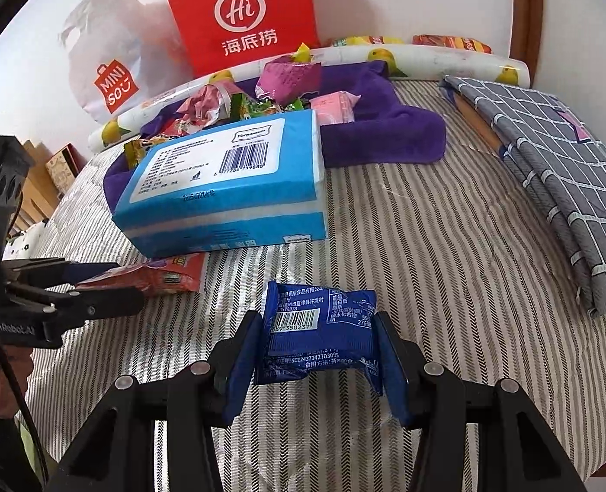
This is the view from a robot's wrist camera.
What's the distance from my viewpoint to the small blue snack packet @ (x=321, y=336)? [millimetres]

100 millimetres.

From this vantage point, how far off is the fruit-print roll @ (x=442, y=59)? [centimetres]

Roughly 29.9 centimetres.

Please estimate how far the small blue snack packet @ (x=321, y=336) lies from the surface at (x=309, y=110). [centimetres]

I'd say 15.8 centimetres.

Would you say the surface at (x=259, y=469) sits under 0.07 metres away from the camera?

no

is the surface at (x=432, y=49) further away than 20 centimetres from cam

yes

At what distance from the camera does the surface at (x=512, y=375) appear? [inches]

Estimated at 4.0 inches.

